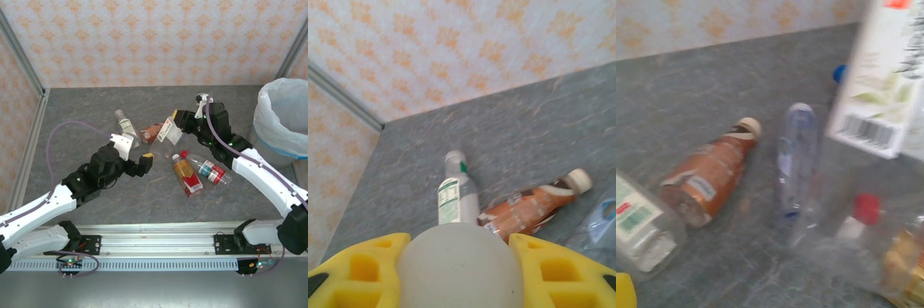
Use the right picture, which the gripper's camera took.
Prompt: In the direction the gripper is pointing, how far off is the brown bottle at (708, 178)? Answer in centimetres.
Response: About 20.5 centimetres.

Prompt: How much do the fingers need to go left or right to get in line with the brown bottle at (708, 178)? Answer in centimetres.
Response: 8.3 centimetres to the left.

